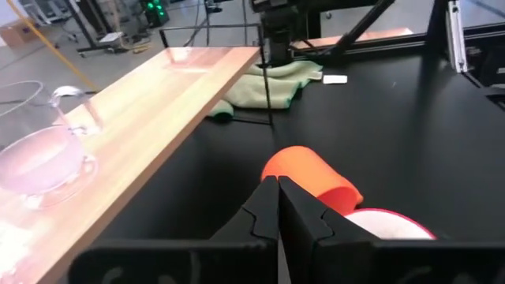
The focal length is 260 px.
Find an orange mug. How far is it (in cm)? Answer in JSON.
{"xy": [295, 162], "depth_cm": 29.1}
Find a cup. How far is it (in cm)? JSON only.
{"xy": [44, 158], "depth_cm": 19.6}
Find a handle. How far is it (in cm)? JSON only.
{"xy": [64, 91], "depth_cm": 22.5}
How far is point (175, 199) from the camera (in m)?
0.390
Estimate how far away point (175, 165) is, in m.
0.451
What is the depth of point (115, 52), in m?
4.035
